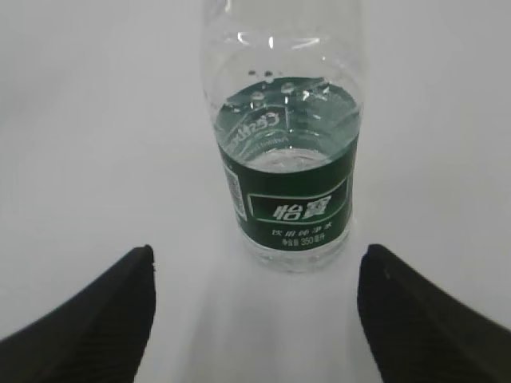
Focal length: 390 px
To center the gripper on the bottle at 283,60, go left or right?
right

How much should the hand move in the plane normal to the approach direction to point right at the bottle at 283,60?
right by 3.1 cm, up by 2.5 cm

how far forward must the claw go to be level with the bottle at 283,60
25.3 cm

